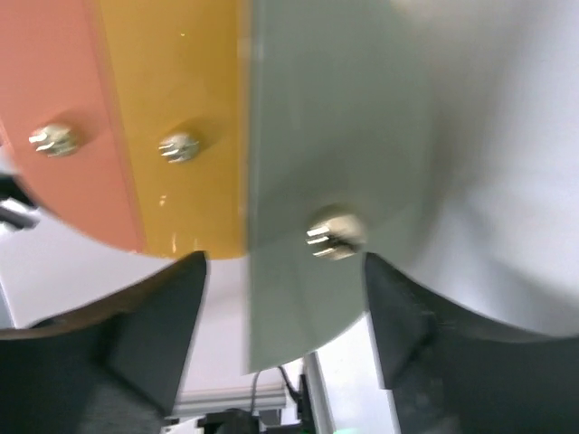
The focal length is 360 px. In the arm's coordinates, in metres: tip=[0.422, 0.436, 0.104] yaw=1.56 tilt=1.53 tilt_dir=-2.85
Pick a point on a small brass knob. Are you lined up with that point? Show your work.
Small brass knob: at (55, 140)
Going straight down, the gripper lands at: (335, 262)
Offset right in the picture ≈ -0.056 m
Offset up in the picture ≈ 0.085 m
Picture right, in the arm's axes = (cos(yaw), sin(yaw)) = (cos(1.56), sin(1.56)) = (0.011, 1.000)
Picture up, in the arm's axes = (-sin(yaw), cos(yaw)) = (-1.000, 0.011)
Move = offset right · picture right + offset up · picture up = -0.056 · (0.011, 1.000) + 0.085 · (-1.000, 0.011) = (-0.086, -0.055) m
New position = tip + move = (0.422, 0.436) + (-0.086, -0.055) = (0.336, 0.381) m
Distance to move = √((-0.086)² + (-0.055)²) = 0.102 m
Lined up (within 0.02 m)? 0.102 ≥ 0.02, so no
